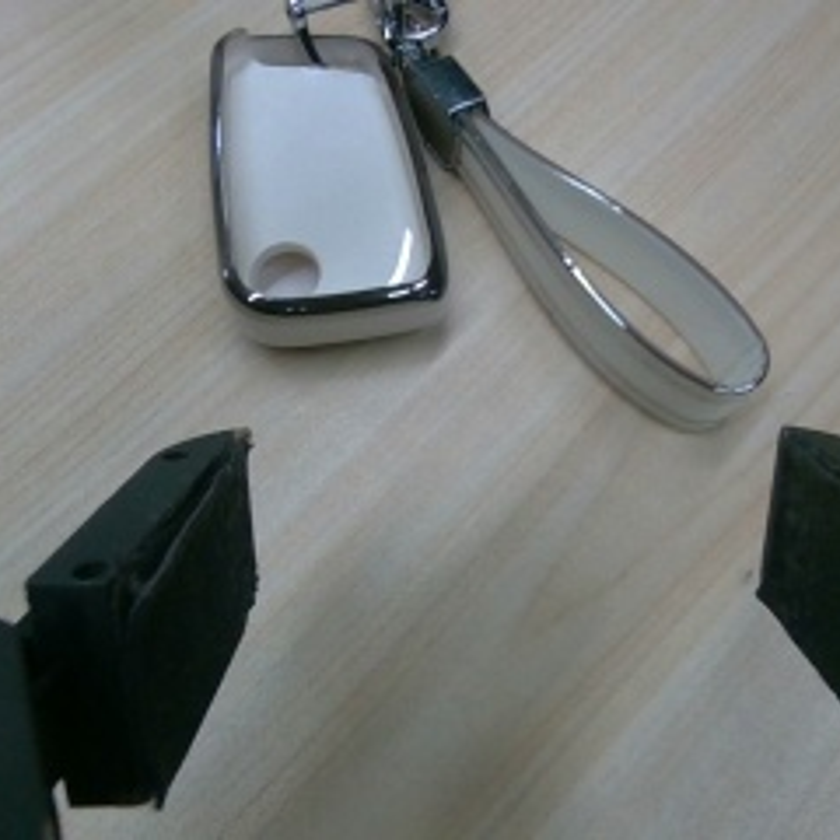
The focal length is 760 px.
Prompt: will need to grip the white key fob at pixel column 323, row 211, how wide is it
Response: 3.9 cm

